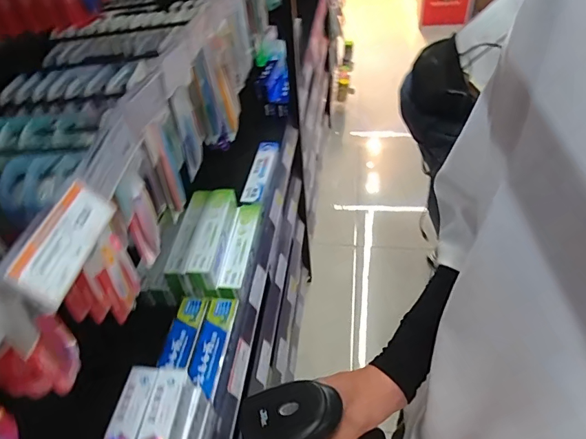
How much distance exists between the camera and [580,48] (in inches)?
9.58

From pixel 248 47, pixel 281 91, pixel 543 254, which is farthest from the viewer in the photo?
pixel 281 91

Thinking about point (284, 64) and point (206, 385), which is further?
point (284, 64)

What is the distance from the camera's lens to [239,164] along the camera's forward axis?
1411 mm

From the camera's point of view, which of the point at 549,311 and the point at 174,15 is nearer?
the point at 549,311

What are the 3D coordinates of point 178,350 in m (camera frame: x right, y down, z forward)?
(-0.194, 0.220, 0.712)

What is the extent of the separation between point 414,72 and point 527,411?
1087mm

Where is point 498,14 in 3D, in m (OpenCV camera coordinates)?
(0.514, -0.514, 1.098)

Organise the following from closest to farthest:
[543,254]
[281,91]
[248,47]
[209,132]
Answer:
[543,254]
[209,132]
[248,47]
[281,91]

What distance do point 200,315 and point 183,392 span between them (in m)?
0.200

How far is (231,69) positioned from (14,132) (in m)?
0.509

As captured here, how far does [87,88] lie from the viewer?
526 millimetres

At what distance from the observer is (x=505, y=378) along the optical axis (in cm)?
31.7

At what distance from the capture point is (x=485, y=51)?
108.7 cm

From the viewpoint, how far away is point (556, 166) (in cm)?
25.4

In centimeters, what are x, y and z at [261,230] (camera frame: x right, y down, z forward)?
(-7.1, 2.5, 93.8)

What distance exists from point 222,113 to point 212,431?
0.542m

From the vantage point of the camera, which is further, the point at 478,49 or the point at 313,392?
the point at 478,49

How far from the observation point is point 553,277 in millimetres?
254

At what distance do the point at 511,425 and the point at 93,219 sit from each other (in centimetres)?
34.0

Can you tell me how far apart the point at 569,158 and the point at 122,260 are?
44.9 cm

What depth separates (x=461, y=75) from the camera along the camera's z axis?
3.795 feet

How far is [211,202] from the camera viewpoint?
87.8 centimetres
